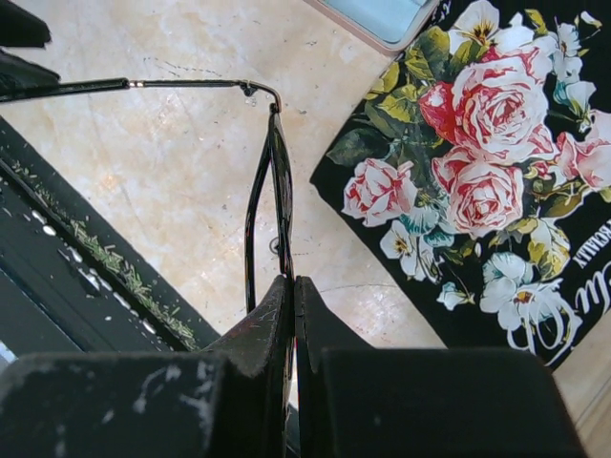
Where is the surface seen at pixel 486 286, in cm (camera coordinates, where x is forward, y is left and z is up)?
(28.4, -13.8, -4.2)

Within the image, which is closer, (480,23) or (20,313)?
(480,23)

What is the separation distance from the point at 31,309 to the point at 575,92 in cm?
47.5

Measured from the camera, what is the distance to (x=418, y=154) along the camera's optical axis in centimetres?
27.2

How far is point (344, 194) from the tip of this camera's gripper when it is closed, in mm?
148

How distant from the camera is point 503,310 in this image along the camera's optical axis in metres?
0.28

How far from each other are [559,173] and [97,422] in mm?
307

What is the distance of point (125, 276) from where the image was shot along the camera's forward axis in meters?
0.35

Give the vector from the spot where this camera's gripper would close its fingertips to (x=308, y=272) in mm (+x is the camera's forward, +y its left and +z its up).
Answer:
(168, -7, -14)

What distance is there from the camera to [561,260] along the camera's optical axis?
0.28 m

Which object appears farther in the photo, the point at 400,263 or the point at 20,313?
the point at 20,313

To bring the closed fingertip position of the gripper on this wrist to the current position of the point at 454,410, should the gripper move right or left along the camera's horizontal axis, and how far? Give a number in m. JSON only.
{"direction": "right", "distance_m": 0.016}

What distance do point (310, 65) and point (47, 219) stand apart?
272 millimetres

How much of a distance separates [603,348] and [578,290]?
65 mm

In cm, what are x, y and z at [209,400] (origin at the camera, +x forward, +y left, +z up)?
(3.1, 0.8, -1.4)

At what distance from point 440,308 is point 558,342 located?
9.5 centimetres

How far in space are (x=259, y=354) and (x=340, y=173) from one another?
0.23 meters

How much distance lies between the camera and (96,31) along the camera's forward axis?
31.1 cm

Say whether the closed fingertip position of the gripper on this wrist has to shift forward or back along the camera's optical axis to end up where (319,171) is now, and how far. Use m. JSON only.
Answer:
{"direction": "forward", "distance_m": 0.146}

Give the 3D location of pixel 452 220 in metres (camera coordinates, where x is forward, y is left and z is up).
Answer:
(0.278, -0.109, 0.008)

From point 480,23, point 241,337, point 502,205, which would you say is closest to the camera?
point 241,337

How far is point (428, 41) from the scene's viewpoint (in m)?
0.26

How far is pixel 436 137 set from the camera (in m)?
0.27

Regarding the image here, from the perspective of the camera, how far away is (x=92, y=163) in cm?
32.5

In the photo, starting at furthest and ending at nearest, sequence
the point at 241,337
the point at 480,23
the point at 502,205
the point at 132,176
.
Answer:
the point at 132,176
the point at 502,205
the point at 480,23
the point at 241,337

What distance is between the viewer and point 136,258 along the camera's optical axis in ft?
1.13
